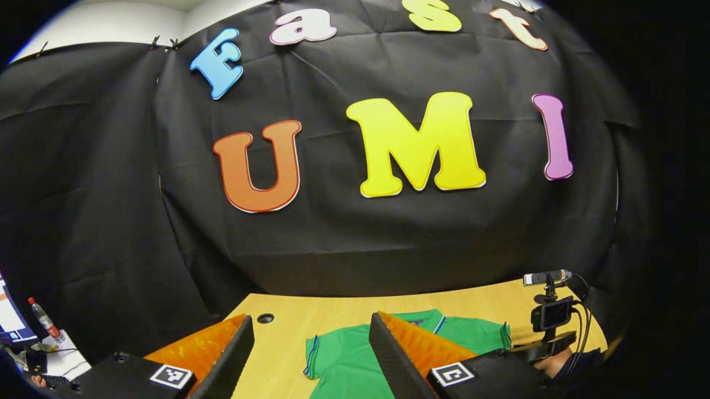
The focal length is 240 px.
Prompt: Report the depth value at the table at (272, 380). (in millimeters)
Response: About 330 mm.

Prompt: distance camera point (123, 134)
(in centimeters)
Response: About 46.2 cm.

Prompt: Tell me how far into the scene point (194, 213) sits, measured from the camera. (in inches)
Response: About 25.4 in.

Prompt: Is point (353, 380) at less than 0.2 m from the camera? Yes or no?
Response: No.

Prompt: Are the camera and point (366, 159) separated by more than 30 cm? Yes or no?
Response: Yes.

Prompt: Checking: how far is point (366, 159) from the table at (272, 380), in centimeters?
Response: About 64.2 cm.

